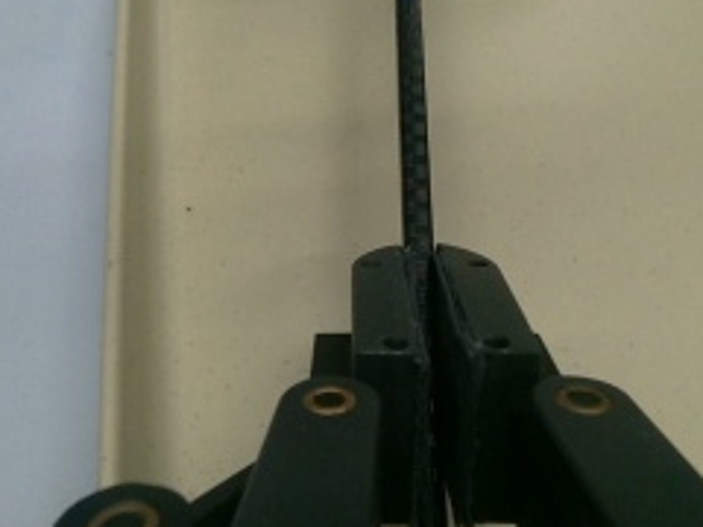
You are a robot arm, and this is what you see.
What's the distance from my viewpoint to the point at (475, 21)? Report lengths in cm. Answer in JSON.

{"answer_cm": 17.0}

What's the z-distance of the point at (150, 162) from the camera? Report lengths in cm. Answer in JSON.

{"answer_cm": 13.8}

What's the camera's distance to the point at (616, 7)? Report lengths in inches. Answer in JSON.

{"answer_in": 6.9}

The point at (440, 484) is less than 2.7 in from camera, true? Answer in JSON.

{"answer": false}

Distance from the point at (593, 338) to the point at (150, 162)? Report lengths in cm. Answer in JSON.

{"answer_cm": 9.8}

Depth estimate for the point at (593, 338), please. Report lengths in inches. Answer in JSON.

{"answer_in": 4.8}

